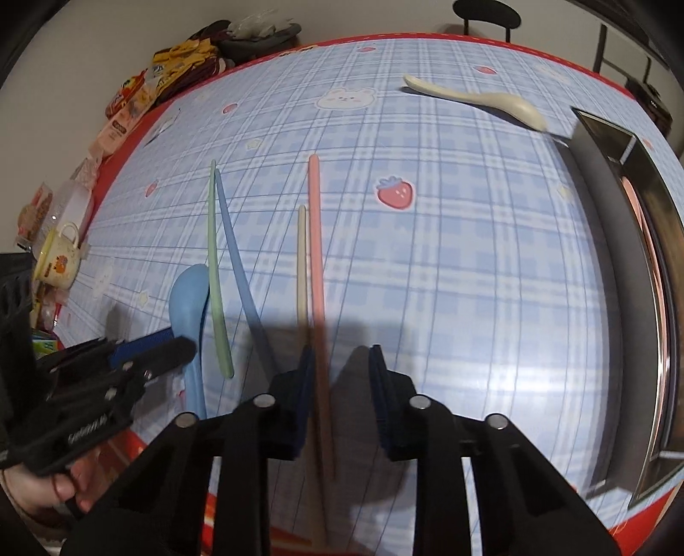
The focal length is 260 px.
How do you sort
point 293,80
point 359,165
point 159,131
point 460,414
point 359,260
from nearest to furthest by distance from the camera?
point 460,414 < point 359,260 < point 359,165 < point 293,80 < point 159,131

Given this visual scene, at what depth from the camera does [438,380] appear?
12.1cm

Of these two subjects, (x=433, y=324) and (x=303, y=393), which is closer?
(x=303, y=393)

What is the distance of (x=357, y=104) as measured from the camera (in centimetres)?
21.7

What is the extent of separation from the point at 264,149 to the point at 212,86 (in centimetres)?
37.6

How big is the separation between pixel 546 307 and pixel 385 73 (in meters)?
0.296

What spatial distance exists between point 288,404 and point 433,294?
0.314 feet

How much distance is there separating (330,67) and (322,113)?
13.6cm

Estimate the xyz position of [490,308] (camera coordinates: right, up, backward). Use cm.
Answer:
(8.2, -1.3, -12.6)

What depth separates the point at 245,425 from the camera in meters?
0.064

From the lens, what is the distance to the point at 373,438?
0.118 meters

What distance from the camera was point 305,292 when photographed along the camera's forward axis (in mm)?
156

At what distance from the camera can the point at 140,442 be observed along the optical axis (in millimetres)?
148

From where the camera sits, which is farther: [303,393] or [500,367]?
[500,367]

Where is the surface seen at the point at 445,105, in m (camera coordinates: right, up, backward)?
(0.098, 0.168, -0.190)

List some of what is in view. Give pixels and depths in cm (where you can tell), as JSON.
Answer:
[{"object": "yellow mug", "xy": [58, 261]}, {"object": "cream spoon", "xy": [479, 99], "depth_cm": 17.3}, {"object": "beige chopstick", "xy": [302, 265], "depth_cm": 16.3}, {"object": "long metal tray", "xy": [641, 265]}]

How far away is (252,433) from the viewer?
0.202 feet

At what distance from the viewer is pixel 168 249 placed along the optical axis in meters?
0.212
